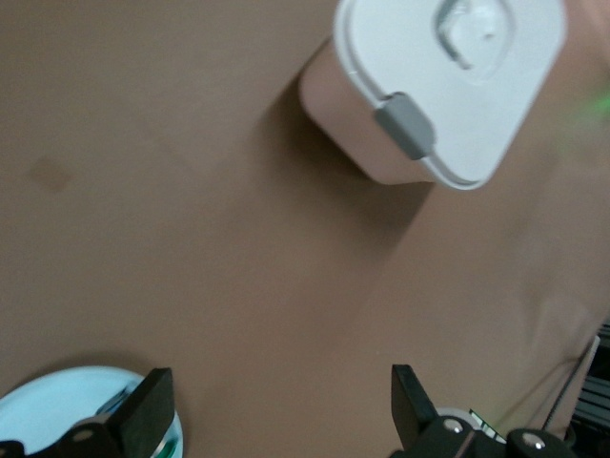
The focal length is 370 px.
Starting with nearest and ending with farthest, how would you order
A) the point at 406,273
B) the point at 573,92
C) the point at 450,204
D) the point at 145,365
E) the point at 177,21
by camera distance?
the point at 145,365 → the point at 177,21 → the point at 406,273 → the point at 450,204 → the point at 573,92

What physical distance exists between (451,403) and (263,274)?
0.370 metres

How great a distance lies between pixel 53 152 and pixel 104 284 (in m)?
0.135

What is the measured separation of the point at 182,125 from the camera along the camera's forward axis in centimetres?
40.3

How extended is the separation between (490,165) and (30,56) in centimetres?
46.8

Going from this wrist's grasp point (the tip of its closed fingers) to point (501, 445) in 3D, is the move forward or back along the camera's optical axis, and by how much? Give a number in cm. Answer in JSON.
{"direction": "back", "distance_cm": 6.2}

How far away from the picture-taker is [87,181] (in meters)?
0.360

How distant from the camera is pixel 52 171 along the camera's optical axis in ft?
1.140

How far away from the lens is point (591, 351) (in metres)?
0.745

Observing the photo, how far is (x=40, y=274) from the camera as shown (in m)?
0.340

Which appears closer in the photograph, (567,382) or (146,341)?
(146,341)

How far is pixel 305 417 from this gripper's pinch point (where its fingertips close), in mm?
334

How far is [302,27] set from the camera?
0.474m

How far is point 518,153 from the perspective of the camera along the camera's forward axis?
2.176 ft

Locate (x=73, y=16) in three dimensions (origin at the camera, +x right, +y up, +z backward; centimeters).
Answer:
(-23.0, 21.3, -36.0)

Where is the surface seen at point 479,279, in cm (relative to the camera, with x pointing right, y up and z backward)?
(28.2, -7.5, -60.4)

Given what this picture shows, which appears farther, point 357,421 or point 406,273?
point 406,273

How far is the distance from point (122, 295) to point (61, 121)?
0.584 ft

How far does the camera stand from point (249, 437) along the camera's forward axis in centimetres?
42.2

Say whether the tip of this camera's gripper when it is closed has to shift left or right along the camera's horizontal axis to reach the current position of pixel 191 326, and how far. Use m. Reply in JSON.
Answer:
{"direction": "left", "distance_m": 0.116}

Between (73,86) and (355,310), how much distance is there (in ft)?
1.334

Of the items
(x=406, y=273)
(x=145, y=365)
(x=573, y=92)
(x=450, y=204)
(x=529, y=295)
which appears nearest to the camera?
(x=145, y=365)

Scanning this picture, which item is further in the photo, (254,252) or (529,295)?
(529,295)

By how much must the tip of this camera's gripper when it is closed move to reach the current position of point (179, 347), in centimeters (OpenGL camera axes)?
(-12.7, -6.0, -22.8)

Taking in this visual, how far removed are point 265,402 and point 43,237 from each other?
0.957 ft

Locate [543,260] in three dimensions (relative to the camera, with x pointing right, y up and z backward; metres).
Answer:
(0.441, -0.052, -0.685)

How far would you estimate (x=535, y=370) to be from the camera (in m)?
0.662
